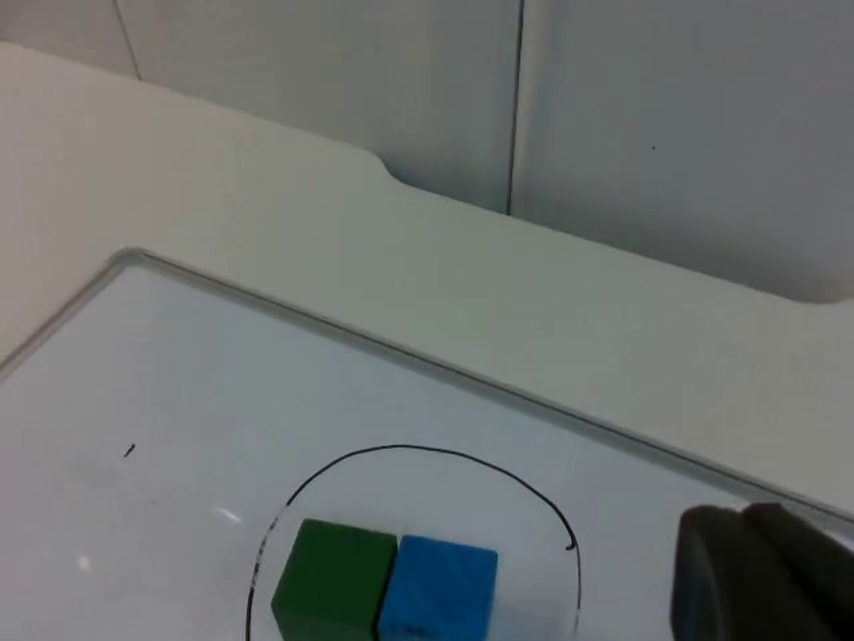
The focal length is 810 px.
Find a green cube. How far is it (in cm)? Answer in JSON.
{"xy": [327, 600], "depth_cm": 38.6}
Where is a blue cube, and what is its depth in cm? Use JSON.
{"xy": [441, 590], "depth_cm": 38.5}
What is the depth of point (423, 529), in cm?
46.6
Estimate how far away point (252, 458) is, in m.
0.503
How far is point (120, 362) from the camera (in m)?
0.560
